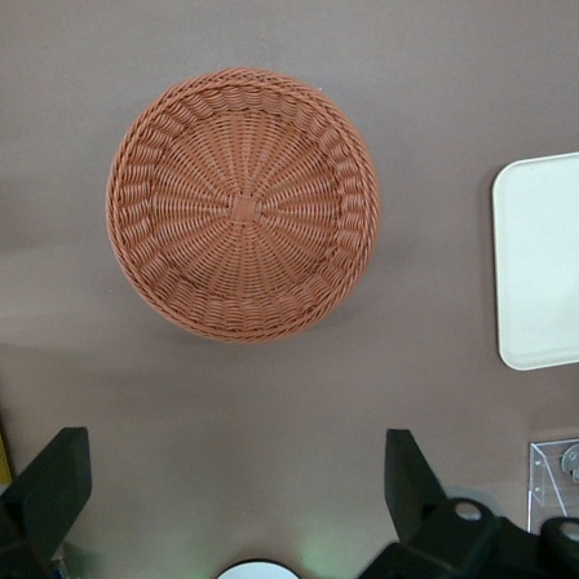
The forward distance from the fingertips along the gripper's pointing direction to the basket at [243, 203] is 17 in.
